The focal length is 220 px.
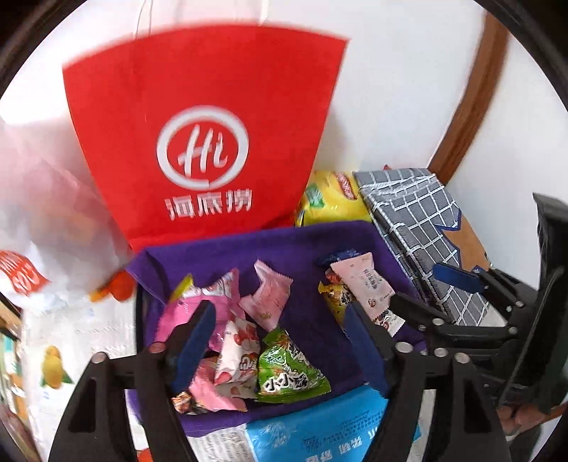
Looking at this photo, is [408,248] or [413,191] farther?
[413,191]

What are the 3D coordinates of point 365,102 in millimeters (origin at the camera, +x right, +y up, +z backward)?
(145, 245, -291)

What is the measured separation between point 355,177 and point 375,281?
215 millimetres

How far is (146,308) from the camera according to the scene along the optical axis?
8.33 inches

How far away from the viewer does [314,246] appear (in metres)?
0.31

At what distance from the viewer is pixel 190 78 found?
11.4cm

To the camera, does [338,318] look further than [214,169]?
Yes

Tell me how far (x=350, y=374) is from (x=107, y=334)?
300 millimetres

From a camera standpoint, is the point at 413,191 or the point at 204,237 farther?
the point at 413,191

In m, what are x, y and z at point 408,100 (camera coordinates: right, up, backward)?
(0.247, 0.284, -0.296)

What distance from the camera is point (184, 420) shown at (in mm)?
134

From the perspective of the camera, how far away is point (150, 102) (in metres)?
0.12

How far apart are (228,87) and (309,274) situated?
9.16 inches

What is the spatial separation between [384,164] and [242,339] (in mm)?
457

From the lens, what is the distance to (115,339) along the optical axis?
0.633 ft

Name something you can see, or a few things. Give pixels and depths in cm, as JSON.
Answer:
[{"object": "blue pack", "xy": [320, 429], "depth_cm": 12.8}, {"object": "purple felt box", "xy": [249, 245], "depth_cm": 28.0}, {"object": "green packet", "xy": [287, 372], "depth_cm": 17.1}, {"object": "red paper bag", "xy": [205, 141], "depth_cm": 16.6}]

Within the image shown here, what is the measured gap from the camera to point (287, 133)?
18.1 centimetres

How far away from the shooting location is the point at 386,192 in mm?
354
